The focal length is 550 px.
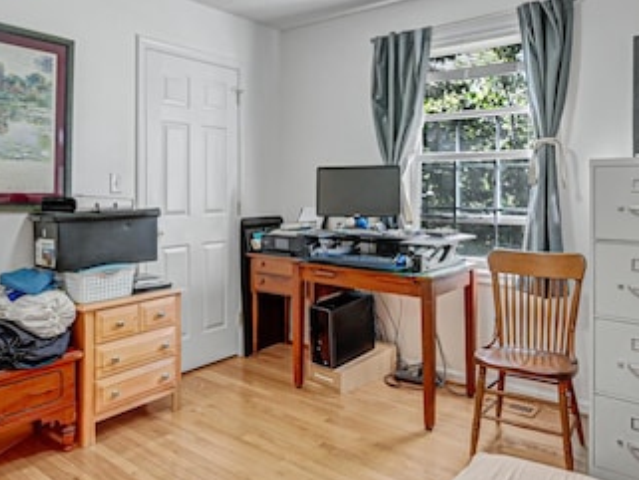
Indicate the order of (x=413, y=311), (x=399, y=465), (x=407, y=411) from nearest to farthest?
(x=399, y=465), (x=407, y=411), (x=413, y=311)

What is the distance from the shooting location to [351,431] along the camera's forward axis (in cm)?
301

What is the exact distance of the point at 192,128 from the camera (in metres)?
3.73

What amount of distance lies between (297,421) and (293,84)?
2541 millimetres

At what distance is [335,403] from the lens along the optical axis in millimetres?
3357

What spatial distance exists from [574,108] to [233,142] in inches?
90.7

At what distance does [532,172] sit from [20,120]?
2855mm

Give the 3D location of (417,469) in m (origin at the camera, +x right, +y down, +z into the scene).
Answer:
(0.43, 1.01, 2.66)

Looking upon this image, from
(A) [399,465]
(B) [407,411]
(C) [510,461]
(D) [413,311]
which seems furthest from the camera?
(D) [413,311]

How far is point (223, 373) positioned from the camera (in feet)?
12.7

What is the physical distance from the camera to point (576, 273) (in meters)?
2.75

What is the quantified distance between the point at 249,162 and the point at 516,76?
79.2 inches

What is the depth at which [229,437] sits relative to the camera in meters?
2.93

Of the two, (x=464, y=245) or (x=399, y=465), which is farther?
(x=464, y=245)

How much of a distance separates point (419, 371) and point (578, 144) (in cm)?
174

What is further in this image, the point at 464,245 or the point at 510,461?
the point at 464,245

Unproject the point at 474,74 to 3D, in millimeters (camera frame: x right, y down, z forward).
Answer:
(1010, -1092, 3518)

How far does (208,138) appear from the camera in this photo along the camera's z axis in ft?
12.7

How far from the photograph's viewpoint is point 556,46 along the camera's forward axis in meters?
3.03

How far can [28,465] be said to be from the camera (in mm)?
2614

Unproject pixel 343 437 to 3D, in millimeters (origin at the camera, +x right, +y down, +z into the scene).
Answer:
(112, 974, 2943)

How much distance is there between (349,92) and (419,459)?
8.13 ft

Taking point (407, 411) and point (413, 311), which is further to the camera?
point (413, 311)
